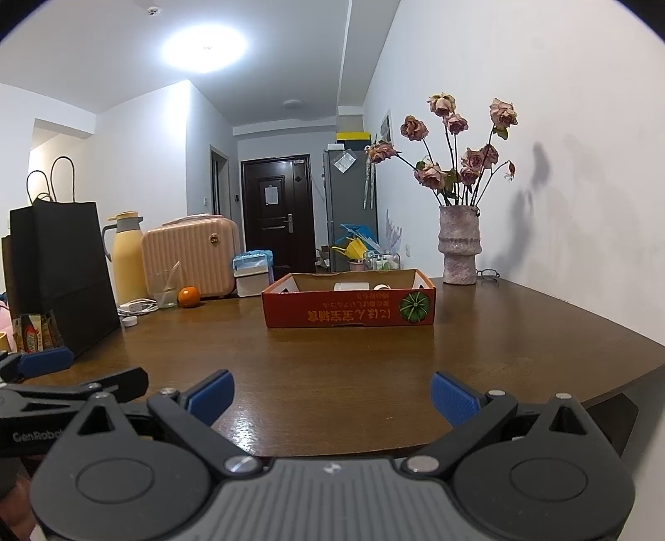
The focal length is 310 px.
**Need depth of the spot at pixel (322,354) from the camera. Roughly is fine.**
It's roughly 47 cm from the lens.

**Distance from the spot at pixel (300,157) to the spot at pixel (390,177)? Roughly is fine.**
Estimated: 283 cm.

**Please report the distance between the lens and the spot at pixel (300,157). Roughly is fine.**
Close to 482 cm.

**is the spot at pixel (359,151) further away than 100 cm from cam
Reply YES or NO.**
YES

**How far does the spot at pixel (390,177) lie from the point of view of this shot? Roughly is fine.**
It's roughly 256 cm from the lens.

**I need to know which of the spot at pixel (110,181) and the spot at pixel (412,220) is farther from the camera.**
The spot at pixel (110,181) is deeper.

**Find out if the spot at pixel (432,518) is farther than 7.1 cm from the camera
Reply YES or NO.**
NO

